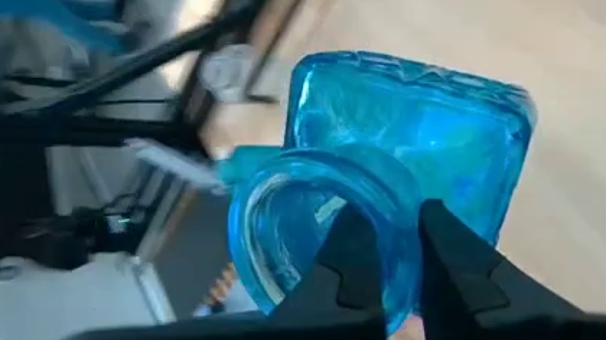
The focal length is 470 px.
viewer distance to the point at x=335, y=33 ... 0.36 meters
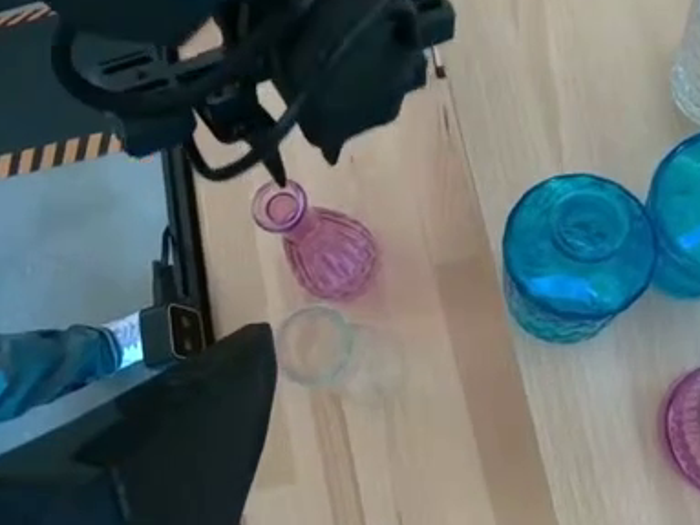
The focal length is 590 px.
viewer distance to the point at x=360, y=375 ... 0.47 meters
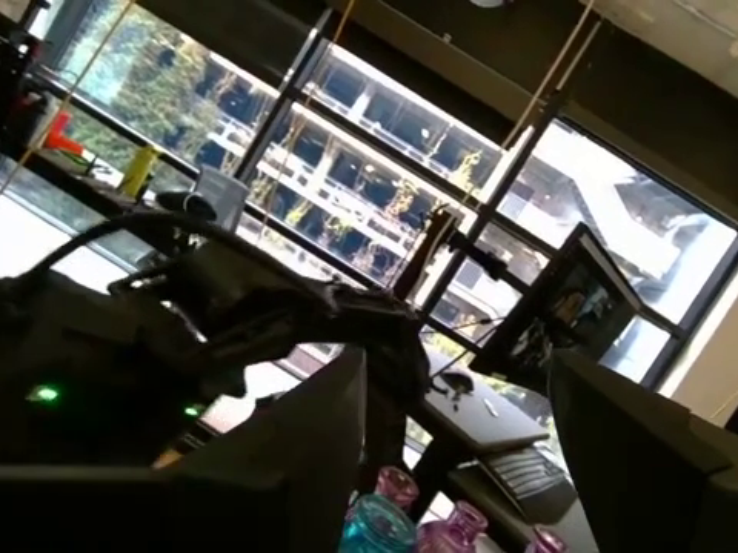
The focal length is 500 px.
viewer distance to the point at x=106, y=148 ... 3.47 meters
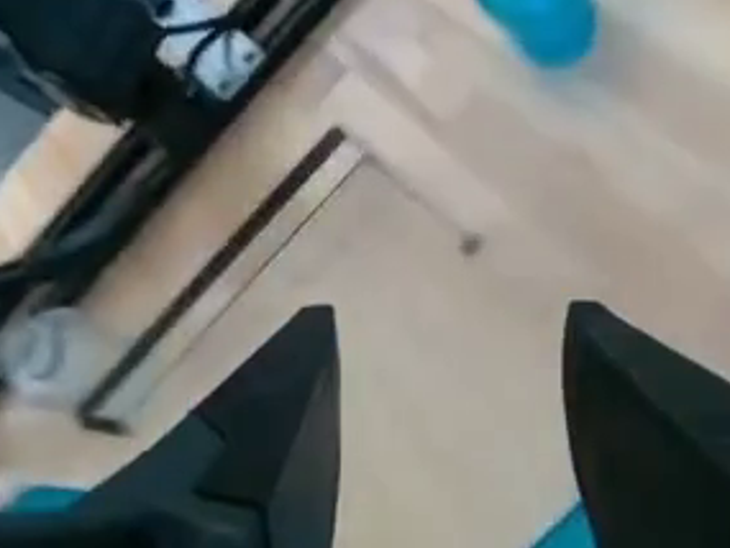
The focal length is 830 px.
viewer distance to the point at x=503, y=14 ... 0.50 meters
